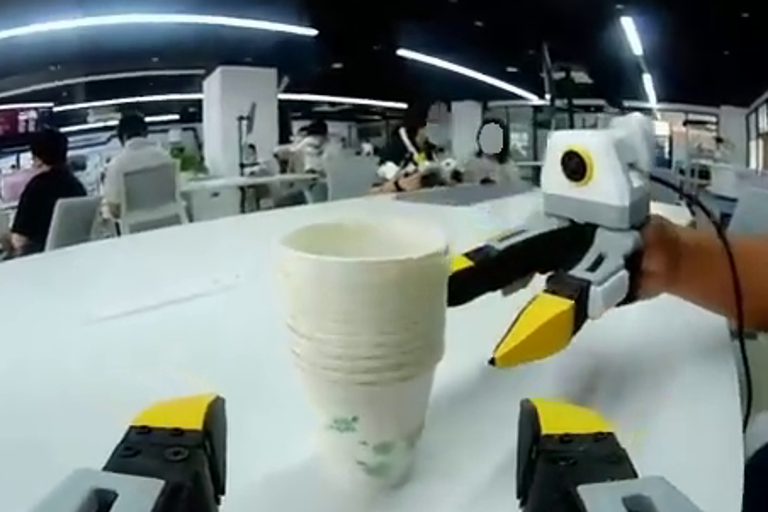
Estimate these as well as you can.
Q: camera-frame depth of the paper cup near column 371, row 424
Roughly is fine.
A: ~0.14 m
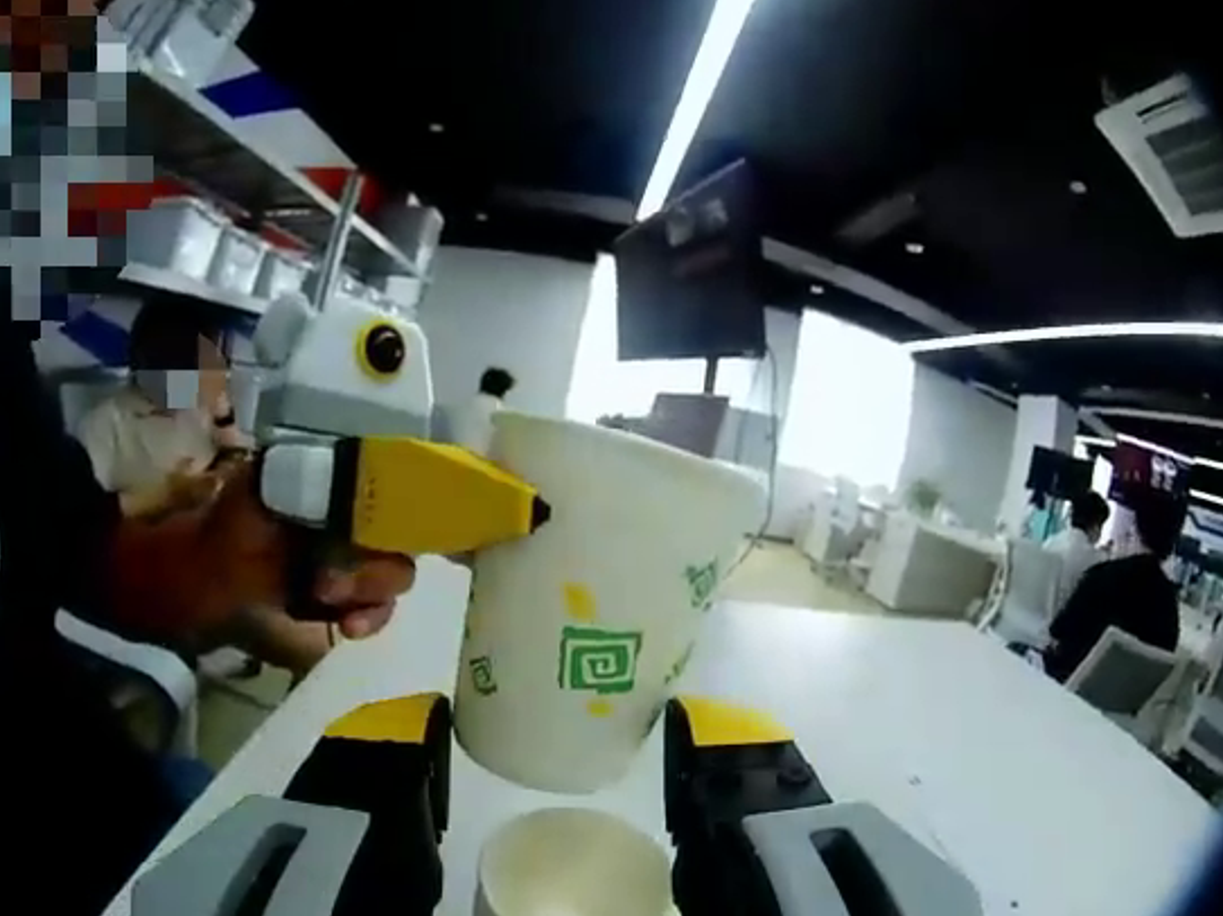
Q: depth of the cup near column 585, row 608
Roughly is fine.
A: ~0.10 m
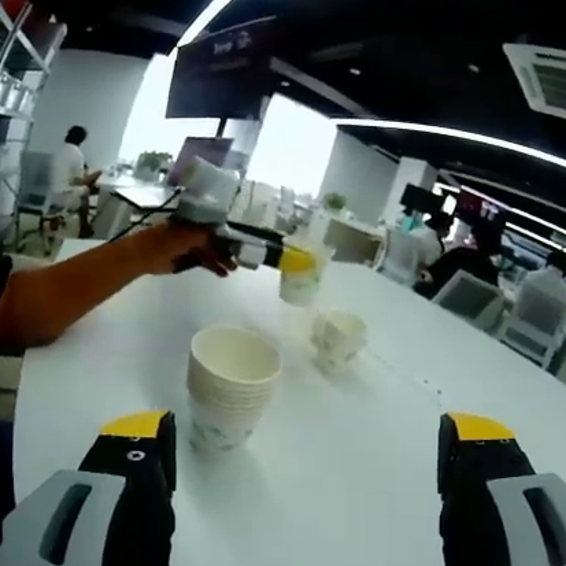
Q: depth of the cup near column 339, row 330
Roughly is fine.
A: ~0.42 m
